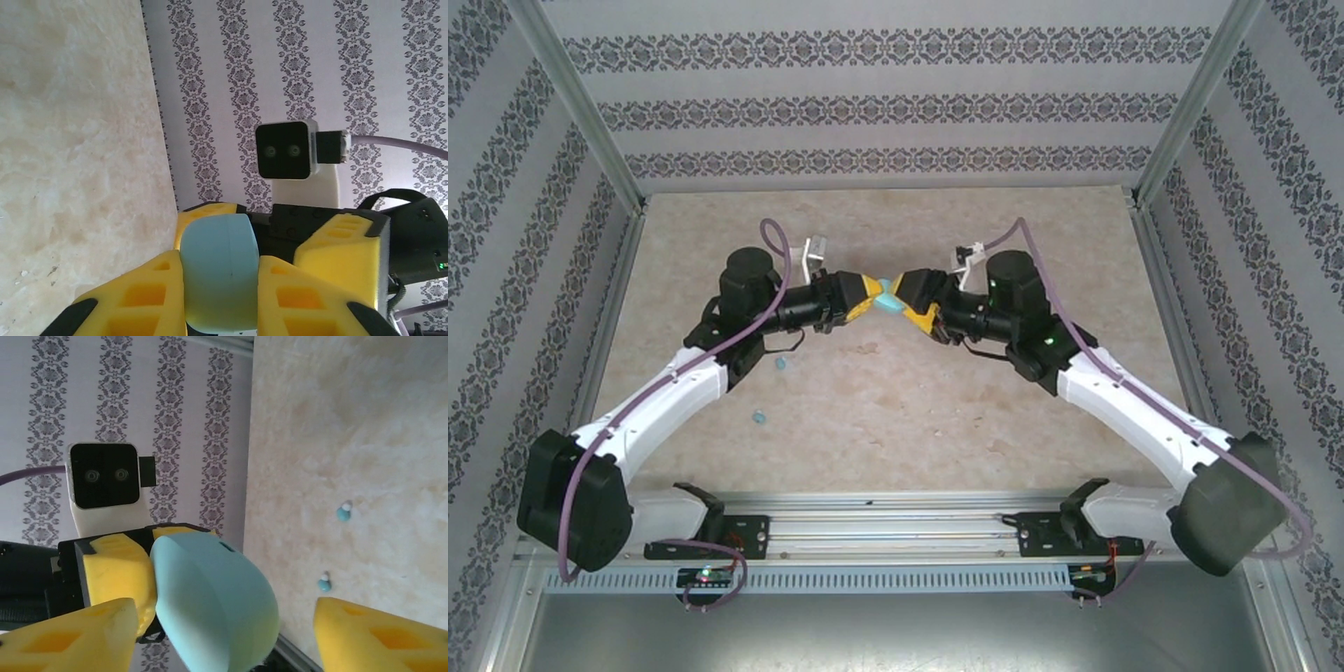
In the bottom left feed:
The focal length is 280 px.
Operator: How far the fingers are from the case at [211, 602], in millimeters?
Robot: 15 millimeters
